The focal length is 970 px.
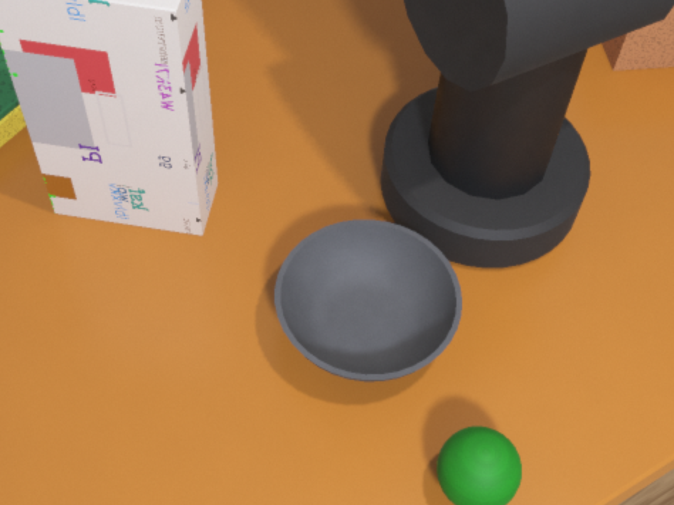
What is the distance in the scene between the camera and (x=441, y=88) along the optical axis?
1.647 feet

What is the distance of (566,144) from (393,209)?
0.11m

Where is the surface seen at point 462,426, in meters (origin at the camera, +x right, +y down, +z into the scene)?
(0.064, 0.087, 0.490)

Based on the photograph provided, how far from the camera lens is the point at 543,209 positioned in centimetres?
52.6

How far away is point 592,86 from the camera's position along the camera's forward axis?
2.066 ft

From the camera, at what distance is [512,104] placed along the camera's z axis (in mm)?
467

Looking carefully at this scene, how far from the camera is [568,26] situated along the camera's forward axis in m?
0.41

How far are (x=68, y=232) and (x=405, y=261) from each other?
19.1cm

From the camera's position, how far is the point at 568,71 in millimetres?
457

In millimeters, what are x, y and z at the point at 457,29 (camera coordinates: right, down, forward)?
(54, -100, 428)

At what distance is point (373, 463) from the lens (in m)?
0.48

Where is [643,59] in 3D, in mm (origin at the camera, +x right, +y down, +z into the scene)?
(202, -127, 632)

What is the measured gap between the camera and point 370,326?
516 mm

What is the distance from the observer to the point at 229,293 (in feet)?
1.73
